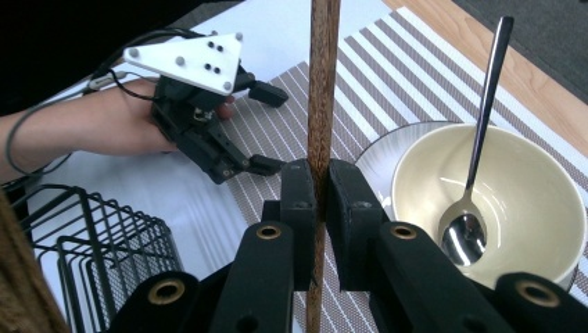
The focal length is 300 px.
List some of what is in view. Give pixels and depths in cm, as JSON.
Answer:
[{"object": "bowl", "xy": [499, 188], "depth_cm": 24.7}, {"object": "spoon", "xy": [474, 163], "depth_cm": 23.0}, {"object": "chopstick", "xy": [322, 89], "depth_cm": 8.6}]

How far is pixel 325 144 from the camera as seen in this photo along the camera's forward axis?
0.305ft

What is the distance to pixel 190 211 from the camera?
316 millimetres

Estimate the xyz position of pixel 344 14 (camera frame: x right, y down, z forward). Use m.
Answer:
(0.067, -0.199, 0.393)

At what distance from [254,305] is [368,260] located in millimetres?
36

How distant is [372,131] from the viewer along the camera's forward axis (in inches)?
12.61

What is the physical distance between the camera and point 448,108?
1.037 ft

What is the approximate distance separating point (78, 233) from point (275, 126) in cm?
23.8

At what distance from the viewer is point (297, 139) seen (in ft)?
1.084

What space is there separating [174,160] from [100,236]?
0.360 feet

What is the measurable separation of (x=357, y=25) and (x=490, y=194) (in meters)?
0.255

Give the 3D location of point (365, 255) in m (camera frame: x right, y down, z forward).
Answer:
(0.018, 0.023, 0.076)

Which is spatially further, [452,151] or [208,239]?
[208,239]

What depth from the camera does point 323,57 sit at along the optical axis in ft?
0.272

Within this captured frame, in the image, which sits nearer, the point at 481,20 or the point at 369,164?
the point at 369,164

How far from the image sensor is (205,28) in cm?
42.4

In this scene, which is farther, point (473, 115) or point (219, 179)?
point (473, 115)

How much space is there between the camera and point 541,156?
0.695ft
